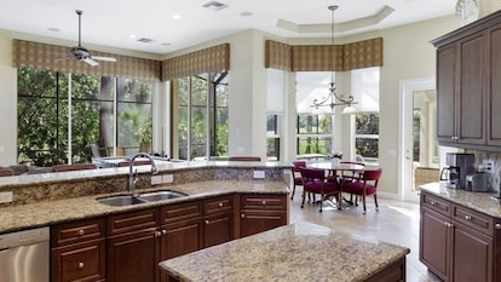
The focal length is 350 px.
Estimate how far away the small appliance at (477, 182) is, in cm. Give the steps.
Edges: (465, 183), (490, 183)
Actual size ≈ 24.2 cm
Size in the image = 490 - 465 = 25 px
Depth = focal length · actual size / size in the image = 350 · 24.2 / 25 = 338.8 cm
